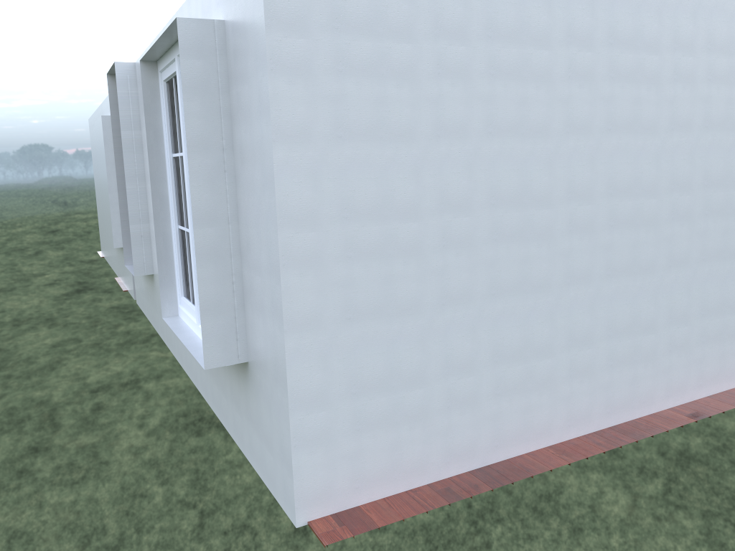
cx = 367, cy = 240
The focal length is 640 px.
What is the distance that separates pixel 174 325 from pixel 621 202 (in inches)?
129

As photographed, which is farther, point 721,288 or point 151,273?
point 151,273

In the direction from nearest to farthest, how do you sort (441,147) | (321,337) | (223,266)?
(321,337) → (441,147) → (223,266)

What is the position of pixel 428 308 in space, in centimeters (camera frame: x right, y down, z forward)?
(34, 38, 352)

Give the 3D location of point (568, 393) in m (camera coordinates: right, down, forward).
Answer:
(1.29, 0.98, 4.08)

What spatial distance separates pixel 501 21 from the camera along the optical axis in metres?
3.57

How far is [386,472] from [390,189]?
155 cm

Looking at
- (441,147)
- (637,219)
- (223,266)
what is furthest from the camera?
(637,219)

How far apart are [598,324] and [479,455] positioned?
45.9 inches

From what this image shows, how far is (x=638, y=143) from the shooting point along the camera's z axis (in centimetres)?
415

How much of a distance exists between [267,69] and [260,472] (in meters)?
2.36

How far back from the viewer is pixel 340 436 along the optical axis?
335 centimetres

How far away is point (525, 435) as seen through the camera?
3.94 meters

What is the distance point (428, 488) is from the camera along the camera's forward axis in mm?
3591

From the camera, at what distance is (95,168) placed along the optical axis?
13498mm

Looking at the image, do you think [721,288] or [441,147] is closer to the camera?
[441,147]

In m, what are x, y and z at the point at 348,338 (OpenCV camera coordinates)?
(-0.10, 0.51, 3.32)

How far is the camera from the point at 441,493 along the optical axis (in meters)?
3.53

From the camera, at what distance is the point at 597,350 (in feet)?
13.6

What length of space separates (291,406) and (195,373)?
8.12 feet

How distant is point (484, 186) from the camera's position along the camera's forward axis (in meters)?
3.62

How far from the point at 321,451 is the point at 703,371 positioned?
3.03 m

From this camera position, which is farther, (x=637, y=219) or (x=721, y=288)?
(x=721, y=288)
